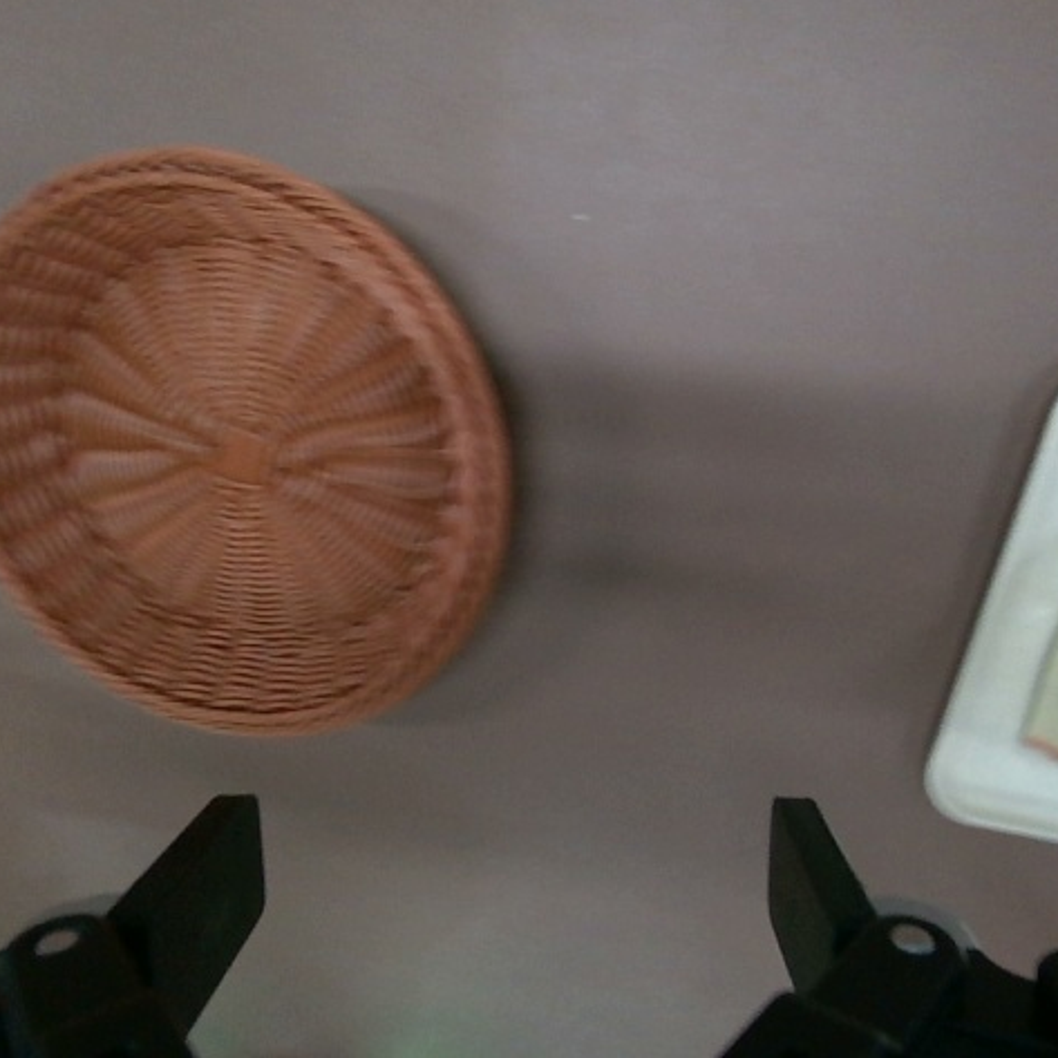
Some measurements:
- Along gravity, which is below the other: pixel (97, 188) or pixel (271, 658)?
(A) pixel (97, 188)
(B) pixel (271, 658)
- (B) pixel (271, 658)
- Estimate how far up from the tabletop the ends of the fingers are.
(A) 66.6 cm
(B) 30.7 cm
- (B) 30.7 cm
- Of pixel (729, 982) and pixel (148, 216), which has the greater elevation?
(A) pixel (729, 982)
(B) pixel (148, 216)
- (B) pixel (148, 216)
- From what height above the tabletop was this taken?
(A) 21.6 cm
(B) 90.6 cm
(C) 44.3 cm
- (C) 44.3 cm
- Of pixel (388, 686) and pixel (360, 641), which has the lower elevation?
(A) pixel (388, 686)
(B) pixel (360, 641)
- (B) pixel (360, 641)
